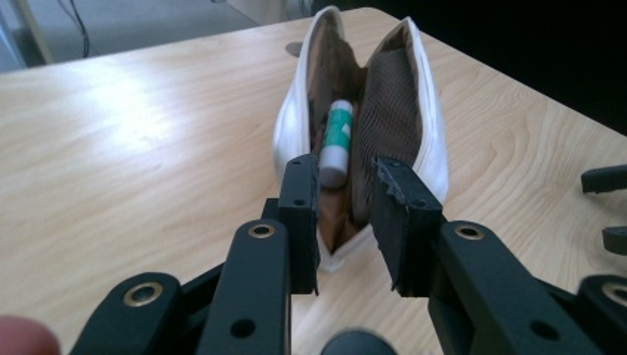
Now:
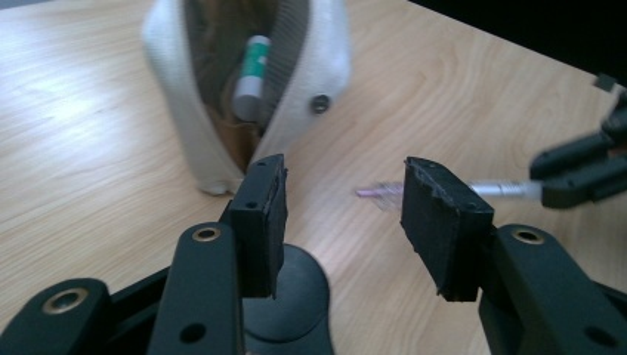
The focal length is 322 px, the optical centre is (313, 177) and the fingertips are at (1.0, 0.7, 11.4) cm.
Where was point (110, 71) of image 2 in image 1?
[208, 121]
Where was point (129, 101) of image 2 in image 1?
[224, 153]
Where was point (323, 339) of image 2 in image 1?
out of view
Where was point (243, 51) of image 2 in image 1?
[327, 117]
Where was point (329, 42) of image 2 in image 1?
[436, 158]
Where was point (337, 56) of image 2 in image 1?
[441, 171]
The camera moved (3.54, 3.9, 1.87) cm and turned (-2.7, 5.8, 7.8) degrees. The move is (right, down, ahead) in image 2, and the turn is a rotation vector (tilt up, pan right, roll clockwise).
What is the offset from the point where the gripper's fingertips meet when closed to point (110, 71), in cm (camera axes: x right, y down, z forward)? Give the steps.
Same point in image 1: (208, 121)
Lens distortion: small
Corrected for the turn = (208, 121) rotated by (2.7, -5.8, -7.8) degrees = (161, 120)
Shift in x = 161 - 110 = 51 px
Pixels from centre = 161 - 313 = -152 px
Depth = (focal length * move right - pixels from centre * move ahead) / shift = (322 * 3.54 - (-152) * 1.87) / 51 = (1139.88 - (-284.24)) / 51 = 1424.12 / 51 = 27.9 cm
Right of the camera ≈ -17.9 cm
Down from the camera ≈ -9.2 cm
Offset = (right, down, depth) - fingertips = (-17.9, -9.2, 27.9) - (1.0, 0.7, 11.4) = (-18.9, -9.9, 16.5) cm
Would closing now pinch that exact spot? no
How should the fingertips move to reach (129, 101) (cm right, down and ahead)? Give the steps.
Same point in image 1: (224, 153)
Lens distortion: small
Corrected for the turn = (224, 153) rotated by (2.7, -5.8, -7.8) degrees = (184, 152)
Shift in x = 184 - 129 = 55 px
Pixels from centre = 184 - 313 = -129 px
Depth = (focal length * move right - pixels from centre * move ahead) / shift = (322 * 3.54 - (-129) * 1.87) / 55 = (1139.88 - (-241.23)) / 55 = 1381.11 / 55 = 25.1 cm
Right of the camera ≈ -14.5 cm
Down from the camera ≈ -6.0 cm
Offset = (right, down, depth) - fingertips = (-14.5, -6.0, 25.1) - (1.0, 0.7, 11.4) = (-15.5, -6.7, 13.7) cm
Would closing now pinch that exact spot? no
